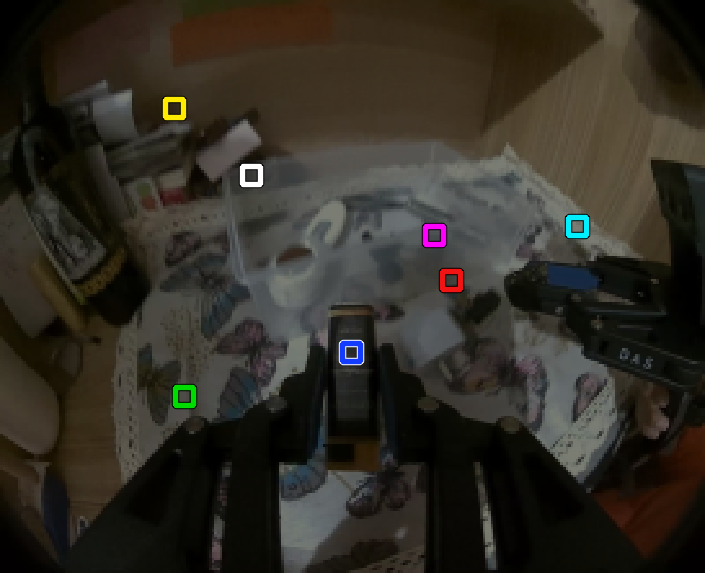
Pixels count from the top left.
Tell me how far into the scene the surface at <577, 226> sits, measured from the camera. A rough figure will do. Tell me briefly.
Roughly 0.32 meters from the viewpoint.
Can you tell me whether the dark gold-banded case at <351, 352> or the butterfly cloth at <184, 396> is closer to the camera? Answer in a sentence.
The dark gold-banded case is closer to the camera.
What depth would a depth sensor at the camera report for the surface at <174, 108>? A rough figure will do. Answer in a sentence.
The depth is 0.23 meters.
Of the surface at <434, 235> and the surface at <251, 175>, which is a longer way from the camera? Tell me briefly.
Probably the surface at <251, 175>.
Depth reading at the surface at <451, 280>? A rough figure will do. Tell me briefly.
Roughly 0.23 meters.
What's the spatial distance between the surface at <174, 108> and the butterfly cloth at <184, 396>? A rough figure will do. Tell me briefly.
Approximately 0.32 meters.
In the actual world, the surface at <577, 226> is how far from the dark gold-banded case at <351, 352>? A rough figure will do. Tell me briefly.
Around 0.43 meters, point to point.
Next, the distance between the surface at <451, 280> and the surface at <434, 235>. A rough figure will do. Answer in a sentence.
My estimate is 0.08 meters.
